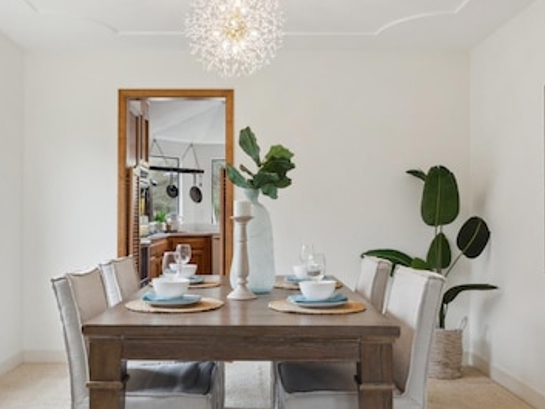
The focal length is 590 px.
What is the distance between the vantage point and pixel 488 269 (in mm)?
4546

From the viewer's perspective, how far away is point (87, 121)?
491 cm

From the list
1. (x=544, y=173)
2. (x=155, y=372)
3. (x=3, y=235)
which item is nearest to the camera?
(x=155, y=372)

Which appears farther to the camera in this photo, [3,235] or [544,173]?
[3,235]

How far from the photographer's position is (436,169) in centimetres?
463

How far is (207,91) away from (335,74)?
107 centimetres

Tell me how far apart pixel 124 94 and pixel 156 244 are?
2.59 meters

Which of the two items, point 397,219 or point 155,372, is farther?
point 397,219

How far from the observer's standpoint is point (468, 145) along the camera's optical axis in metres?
5.00

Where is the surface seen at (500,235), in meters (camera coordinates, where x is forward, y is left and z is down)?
(4.36, -1.65, 0.23)

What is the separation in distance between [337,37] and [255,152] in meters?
2.26

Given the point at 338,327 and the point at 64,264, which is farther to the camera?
the point at 64,264

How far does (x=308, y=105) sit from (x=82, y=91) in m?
1.87

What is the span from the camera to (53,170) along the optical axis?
4888 mm

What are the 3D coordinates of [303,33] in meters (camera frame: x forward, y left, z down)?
(4.53, -0.23, -1.28)

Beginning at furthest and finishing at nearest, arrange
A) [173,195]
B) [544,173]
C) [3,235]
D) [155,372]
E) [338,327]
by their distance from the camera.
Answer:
[173,195], [3,235], [544,173], [155,372], [338,327]

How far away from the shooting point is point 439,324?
4492 mm

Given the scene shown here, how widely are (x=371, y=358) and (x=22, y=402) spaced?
8.62ft

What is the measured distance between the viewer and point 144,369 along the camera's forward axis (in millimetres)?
2598

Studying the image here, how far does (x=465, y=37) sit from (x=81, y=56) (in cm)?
308

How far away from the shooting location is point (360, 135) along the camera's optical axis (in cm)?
499

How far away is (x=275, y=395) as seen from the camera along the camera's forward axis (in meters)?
3.01

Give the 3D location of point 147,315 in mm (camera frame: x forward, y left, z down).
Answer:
(2182, 467, 415)
